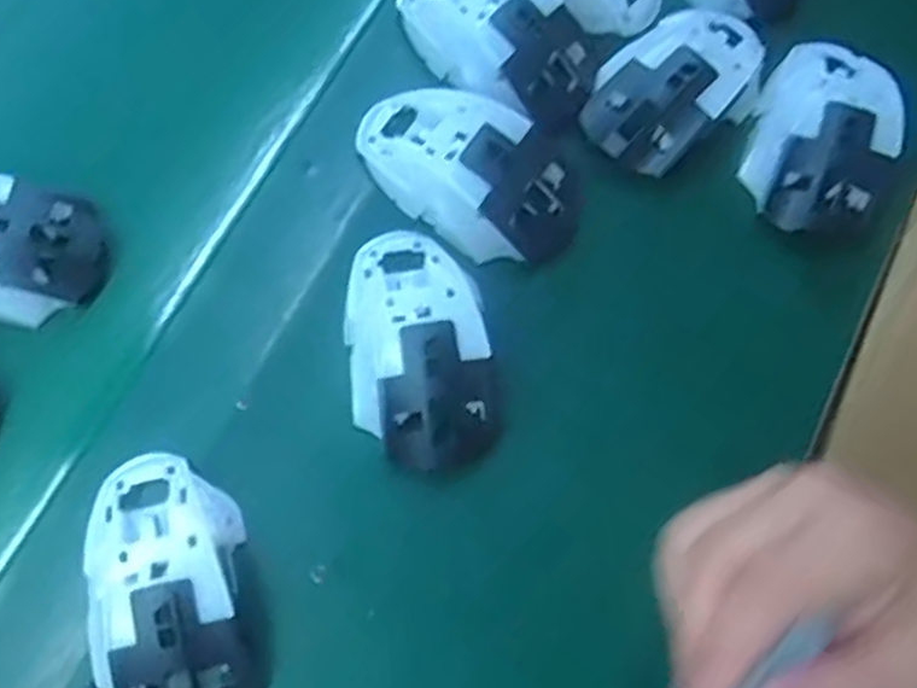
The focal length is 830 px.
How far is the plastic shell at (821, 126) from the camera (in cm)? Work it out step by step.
Edge pixels: (818, 41), (818, 233)
Physical size ≈ 9.9 cm
Size in the image = 233 - 41 = 192 px
Depth = focal length · physical size / size in the image = 830 · 9.9 / 192 = 42.8 cm
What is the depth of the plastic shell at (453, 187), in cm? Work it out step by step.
Edge pixels: (373, 105), (569, 244)
Physical size ≈ 12.2 cm
Size in the image = √((569 - 373)² + (244 - 105)²) = 240 px
Depth = focal length · physical size / size in the image = 830 · 12.2 / 240 = 42.2 cm
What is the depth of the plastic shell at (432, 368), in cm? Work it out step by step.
Edge pixels: (408, 231), (434, 476)
Physical size ≈ 11.6 cm
Size in the image = √((434 - 408)² + (476 - 231)²) = 246 px
Depth = focal length · physical size / size in the image = 830 · 11.6 / 246 = 39.1 cm
